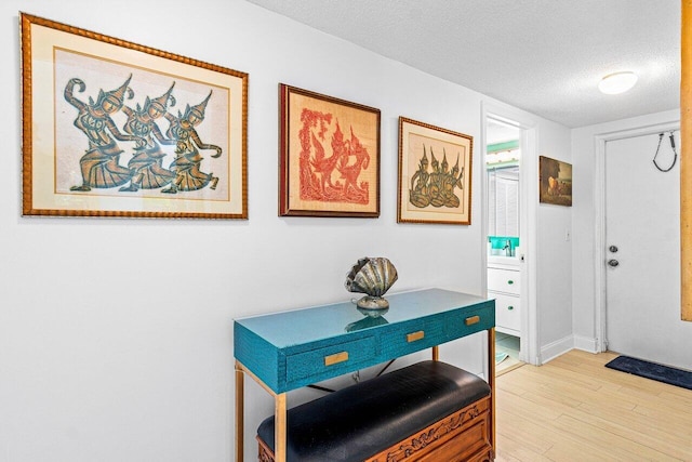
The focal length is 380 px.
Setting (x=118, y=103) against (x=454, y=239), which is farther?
(x=454, y=239)

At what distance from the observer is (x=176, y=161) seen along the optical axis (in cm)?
156

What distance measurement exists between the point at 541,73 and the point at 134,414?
2961 mm

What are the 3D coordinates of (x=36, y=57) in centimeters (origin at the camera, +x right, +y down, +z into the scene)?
(-104, -58, 127)

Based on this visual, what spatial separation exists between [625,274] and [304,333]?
3673 millimetres

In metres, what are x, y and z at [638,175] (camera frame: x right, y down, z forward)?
(2.80, -0.53, 3.63)

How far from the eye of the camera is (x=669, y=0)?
5.57ft

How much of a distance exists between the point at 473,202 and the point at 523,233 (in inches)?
39.6

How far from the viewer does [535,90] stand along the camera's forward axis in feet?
9.32

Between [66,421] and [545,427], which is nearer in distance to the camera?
[66,421]

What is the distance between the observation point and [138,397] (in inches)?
58.3

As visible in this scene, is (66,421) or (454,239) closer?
(66,421)

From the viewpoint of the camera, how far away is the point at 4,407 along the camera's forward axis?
125 centimetres

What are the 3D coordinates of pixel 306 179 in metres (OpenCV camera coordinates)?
(-0.20, -0.26, 1.91)

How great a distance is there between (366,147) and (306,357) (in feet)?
4.06

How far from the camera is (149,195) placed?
1493mm

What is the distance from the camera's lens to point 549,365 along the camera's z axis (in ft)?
11.5

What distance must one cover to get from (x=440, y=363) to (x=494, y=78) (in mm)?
1925

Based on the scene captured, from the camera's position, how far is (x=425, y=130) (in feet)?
8.13

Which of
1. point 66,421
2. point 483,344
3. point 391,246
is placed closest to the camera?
point 66,421

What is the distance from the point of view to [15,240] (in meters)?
1.27

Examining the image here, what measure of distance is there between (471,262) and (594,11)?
1667mm

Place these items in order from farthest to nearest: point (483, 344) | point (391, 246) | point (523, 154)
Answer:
point (523, 154), point (483, 344), point (391, 246)
